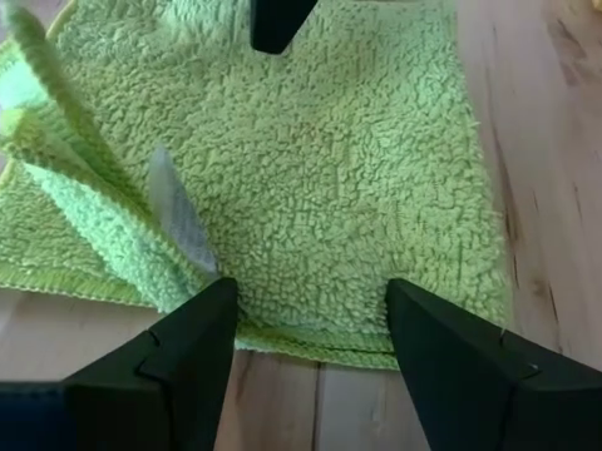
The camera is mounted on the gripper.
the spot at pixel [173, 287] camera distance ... 105 millimeters
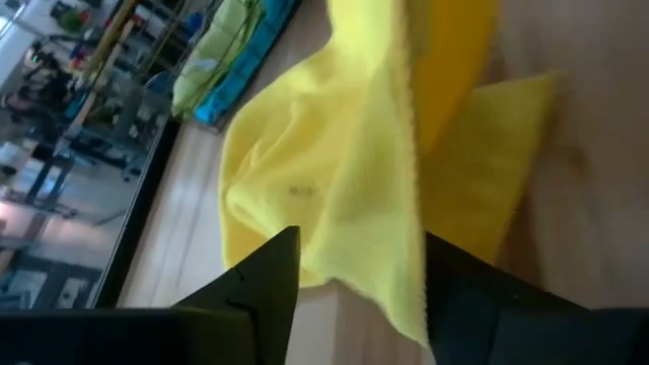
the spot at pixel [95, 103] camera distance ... 2901 millimeters
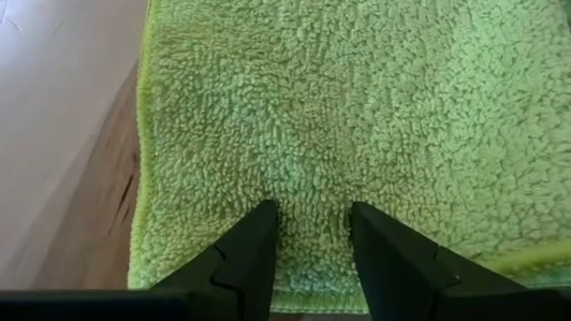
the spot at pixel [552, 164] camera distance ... 109 millimeters
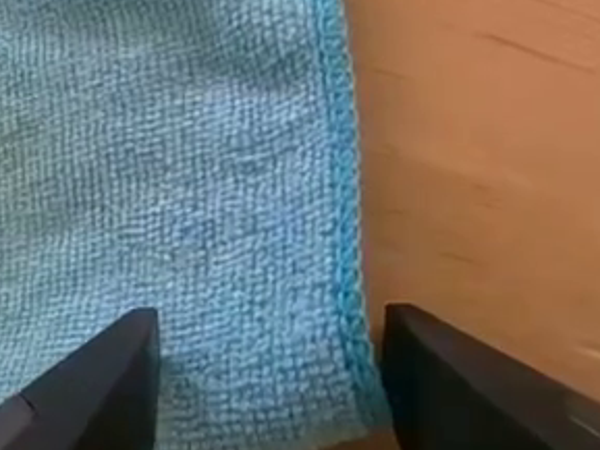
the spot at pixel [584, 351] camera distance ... 101 millimeters
